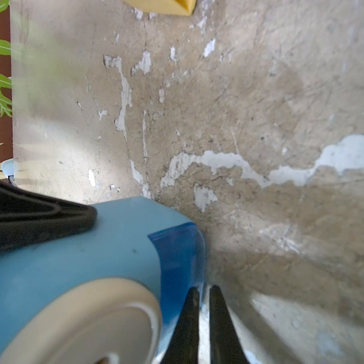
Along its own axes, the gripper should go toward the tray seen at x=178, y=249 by 0.011 m to the left and 0.021 m up.
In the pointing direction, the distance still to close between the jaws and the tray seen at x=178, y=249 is 0.007 m.
